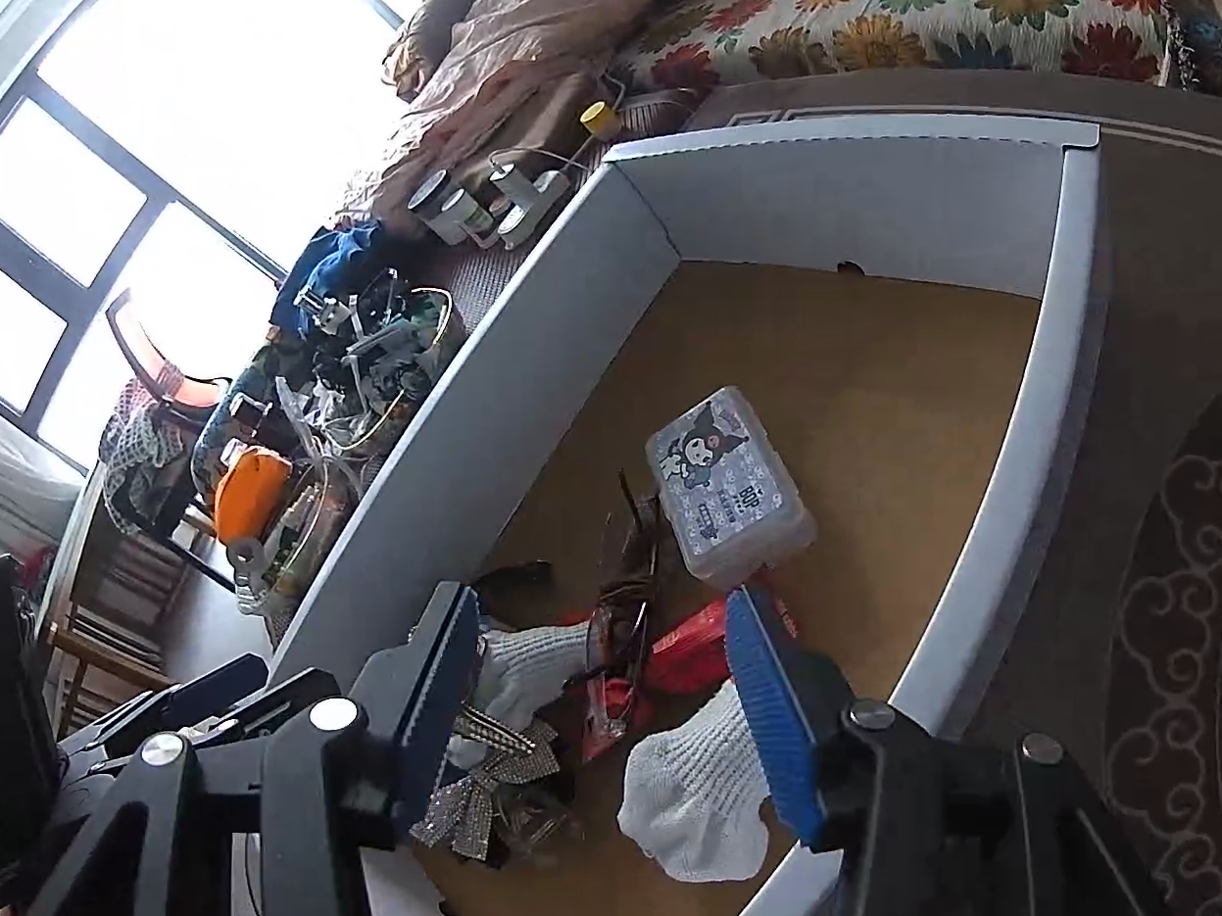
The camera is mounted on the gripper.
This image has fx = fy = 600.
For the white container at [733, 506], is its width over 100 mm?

No.

